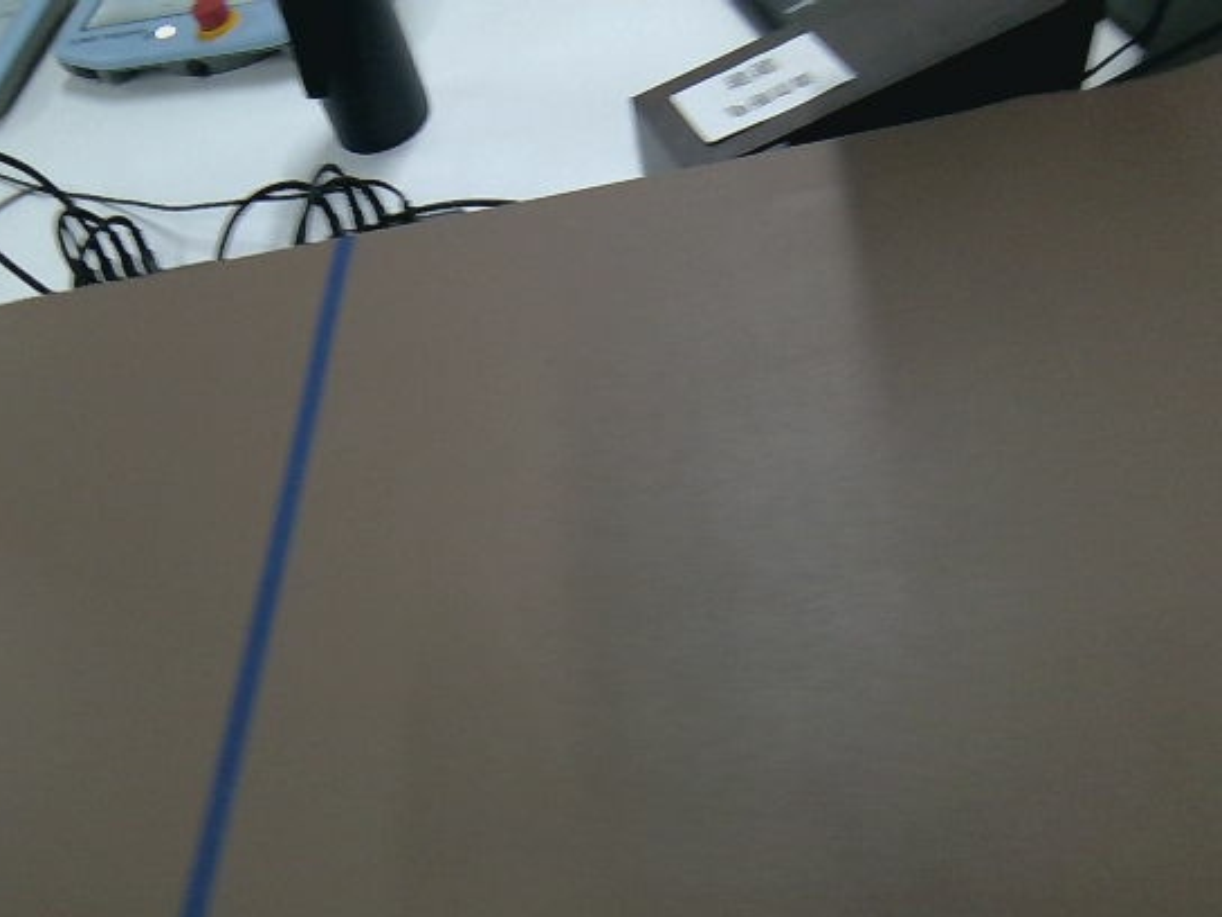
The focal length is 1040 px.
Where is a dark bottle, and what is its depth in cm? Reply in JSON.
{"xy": [356, 68], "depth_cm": 68.1}
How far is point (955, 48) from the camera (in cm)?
52.5
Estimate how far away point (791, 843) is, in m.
0.316
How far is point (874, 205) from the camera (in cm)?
43.6
